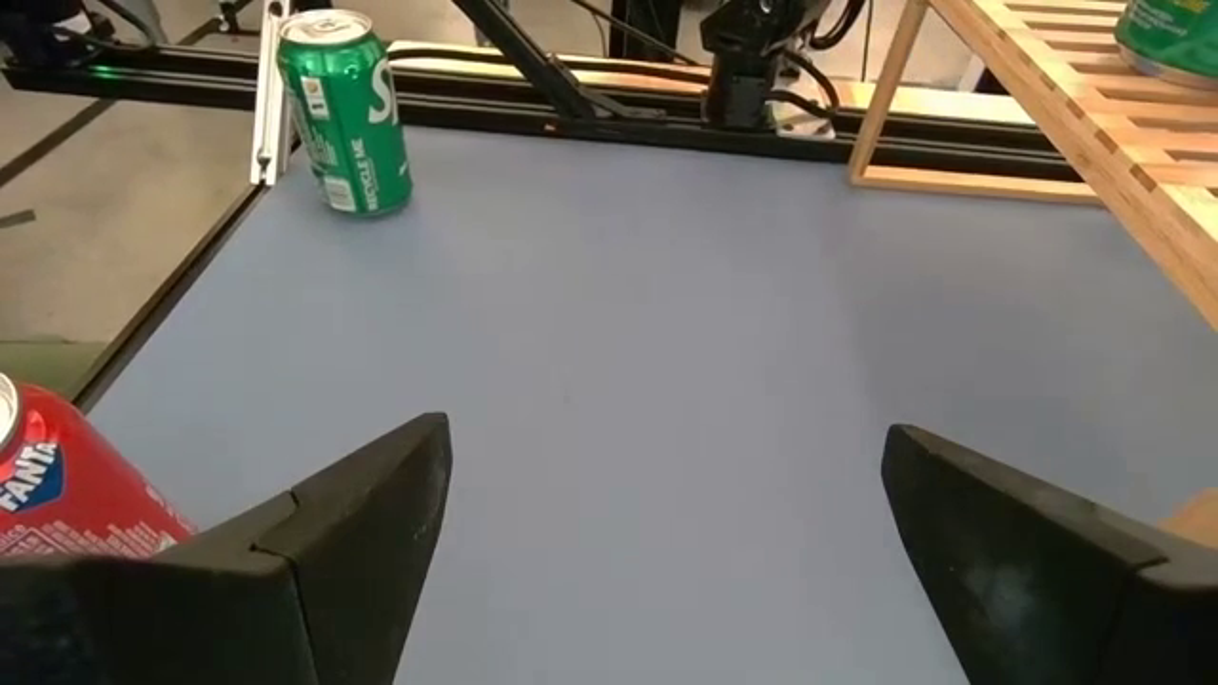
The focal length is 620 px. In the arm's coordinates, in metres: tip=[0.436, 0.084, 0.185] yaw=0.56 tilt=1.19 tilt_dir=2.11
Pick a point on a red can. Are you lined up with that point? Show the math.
Red can: at (67, 497)
Going straight down, the gripper lands: below the image
Gap right in the image ≈ -0.171 m
Gap up in the image ≈ 0.035 m
Image right, in the arm's axes = (cos(yaw), sin(yaw)) = (cos(0.56), sin(0.56)) = (0.847, 0.531)
Image up, in the arm's axes = (-sin(yaw), cos(yaw)) = (-0.531, 0.847)
Move = gap right × image right + gap up × image up = -0.171 × (0.847, 0.531) + 0.035 × (-0.531, 0.847) = (-0.163, -0.061) m
Target = tip + move = (0.436, 0.084) + (-0.163, -0.061) = (0.273, 0.023) m
Length of the move = √((-0.163)² + (-0.061)²) = 0.174 m
Lined up (within 0.02 m)? 0.174 ≥ 0.02, so no
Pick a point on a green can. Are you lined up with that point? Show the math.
Green can: at (345, 111)
Going straight down, the gripper lands: below the image
Gap right in the image ≈ -0.176 m
Gap up in the image ≈ 0.311 m
Image right, in the arm's axes = (cos(yaw), sin(yaw)) = (cos(0.56), sin(0.56)) = (0.847, 0.531)
Image up, in the arm's axes = (-sin(yaw), cos(yaw)) = (-0.531, 0.847)
Move = gap right × image right + gap up × image up = -0.176 × (0.847, 0.531) + 0.311 × (-0.531, 0.847) = (-0.314, 0.170) m
Target = tip + move = (0.436, 0.084) + (-0.314, 0.170) = (0.122, 0.254) m
Length of the move = √((-0.314)² + 0.170²) = 0.357 m
Lined up (within 0.02 m)? 0.357 ≥ 0.02, so no
